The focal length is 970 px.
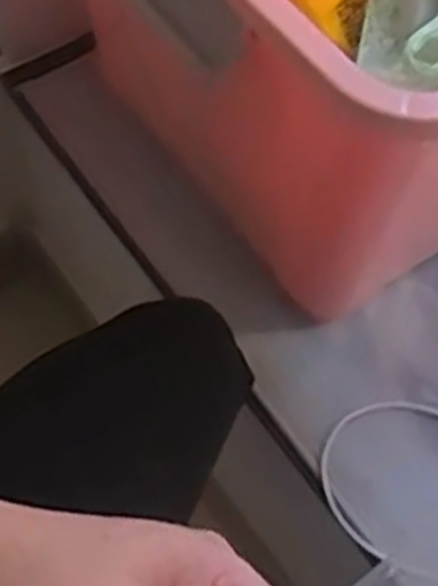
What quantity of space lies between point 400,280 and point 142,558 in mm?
491

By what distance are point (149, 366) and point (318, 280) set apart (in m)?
0.144

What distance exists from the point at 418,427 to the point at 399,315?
89 millimetres

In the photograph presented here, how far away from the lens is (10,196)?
952mm

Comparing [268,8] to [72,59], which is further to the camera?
[72,59]

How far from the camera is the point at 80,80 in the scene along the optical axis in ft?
2.561

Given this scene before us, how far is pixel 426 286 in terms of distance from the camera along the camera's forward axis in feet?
2.427

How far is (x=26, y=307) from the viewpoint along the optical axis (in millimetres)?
1109

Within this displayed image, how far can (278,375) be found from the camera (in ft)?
2.270

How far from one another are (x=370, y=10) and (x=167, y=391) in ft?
0.946

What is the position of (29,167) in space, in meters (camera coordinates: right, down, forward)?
(-0.182, -0.121, 0.932)

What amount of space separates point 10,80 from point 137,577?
1.991ft

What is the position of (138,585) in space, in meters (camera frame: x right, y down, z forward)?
(-0.022, 0.081, 0.271)

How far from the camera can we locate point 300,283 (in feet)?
2.287

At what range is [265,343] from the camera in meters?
0.700

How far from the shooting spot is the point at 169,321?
62.6cm

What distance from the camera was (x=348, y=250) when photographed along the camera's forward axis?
639 millimetres

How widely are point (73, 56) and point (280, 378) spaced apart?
0.338m

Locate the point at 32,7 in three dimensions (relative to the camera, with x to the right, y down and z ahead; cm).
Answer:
(-15.3, -23.4, 79.5)
